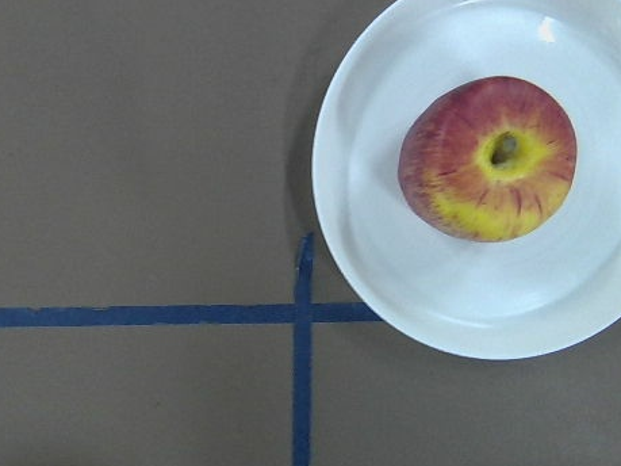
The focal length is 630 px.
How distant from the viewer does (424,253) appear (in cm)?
31.1

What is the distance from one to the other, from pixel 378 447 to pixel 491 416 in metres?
0.06

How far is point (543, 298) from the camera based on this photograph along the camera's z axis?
319 millimetres

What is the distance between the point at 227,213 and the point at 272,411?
0.10m

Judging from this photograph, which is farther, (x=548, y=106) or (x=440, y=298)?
(x=440, y=298)

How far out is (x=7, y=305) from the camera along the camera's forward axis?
12.06 inches

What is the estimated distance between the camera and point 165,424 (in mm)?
317

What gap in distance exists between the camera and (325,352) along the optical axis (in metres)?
0.32

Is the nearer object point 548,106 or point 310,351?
point 548,106

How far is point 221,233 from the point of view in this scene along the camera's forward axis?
1.017ft

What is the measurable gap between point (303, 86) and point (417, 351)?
145 mm

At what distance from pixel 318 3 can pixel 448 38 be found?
0.07m

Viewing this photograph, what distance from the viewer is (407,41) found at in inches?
11.76

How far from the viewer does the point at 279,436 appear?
32.2 cm

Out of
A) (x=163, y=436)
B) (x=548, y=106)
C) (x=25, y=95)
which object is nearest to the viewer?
(x=548, y=106)

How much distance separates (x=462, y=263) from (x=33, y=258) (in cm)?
21.1

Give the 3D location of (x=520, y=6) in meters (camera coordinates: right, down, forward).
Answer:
(0.100, -0.108, 0.301)

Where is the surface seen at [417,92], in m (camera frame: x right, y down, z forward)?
(0.052, -0.068, 0.305)

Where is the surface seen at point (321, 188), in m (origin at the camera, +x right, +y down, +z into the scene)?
(0.005, -0.021, 0.294)

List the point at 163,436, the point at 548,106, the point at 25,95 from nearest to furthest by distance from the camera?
the point at 548,106 < the point at 25,95 < the point at 163,436

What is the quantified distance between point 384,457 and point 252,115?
0.19 meters

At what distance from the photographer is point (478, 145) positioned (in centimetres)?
25.3
